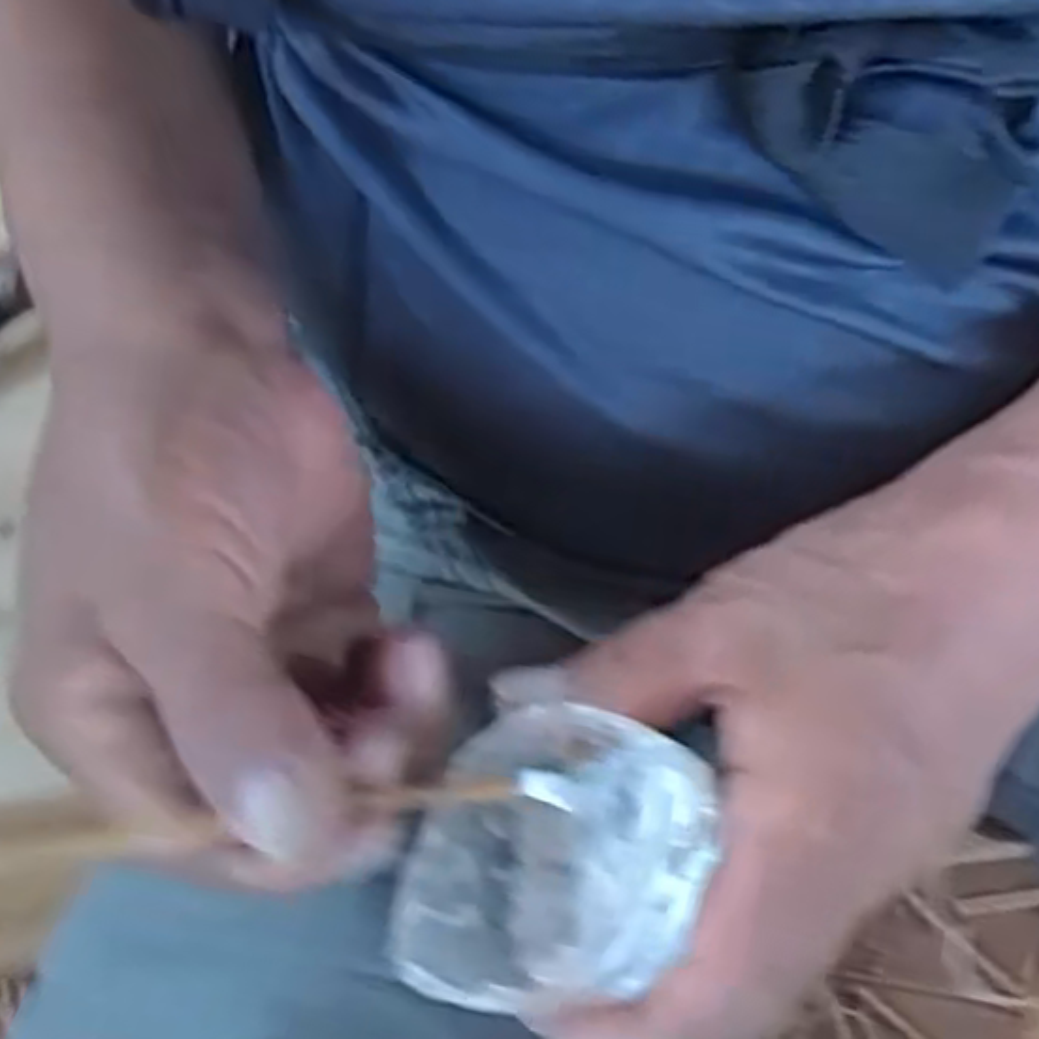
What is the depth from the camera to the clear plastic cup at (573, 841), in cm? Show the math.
Edge pixels: (402, 862), (720, 860)
True size across the line of sight ≈ 6.4 cm
Apparent size = sqrt((720 - 402)^2 + (862 - 860)^2) = 318 px
Focal length ≈ 1240 px
Distance = focal length * true size / apparent size = 1240 * 6.4 / 318 = 25.0 cm
